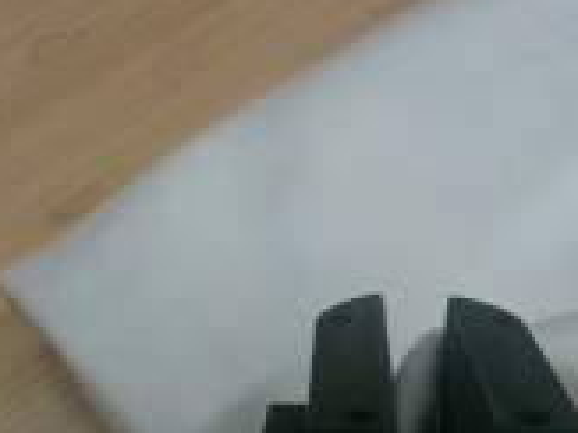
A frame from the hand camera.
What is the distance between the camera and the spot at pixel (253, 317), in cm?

Approx. 14.8 cm.

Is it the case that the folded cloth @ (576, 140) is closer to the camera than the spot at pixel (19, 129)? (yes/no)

Yes.

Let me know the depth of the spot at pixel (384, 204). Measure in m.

Approx. 0.171 m.

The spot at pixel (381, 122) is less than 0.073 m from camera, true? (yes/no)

No.

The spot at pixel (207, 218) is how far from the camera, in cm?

Approx. 16.6 cm.

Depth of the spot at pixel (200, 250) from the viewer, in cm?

Approx. 16.1 cm.

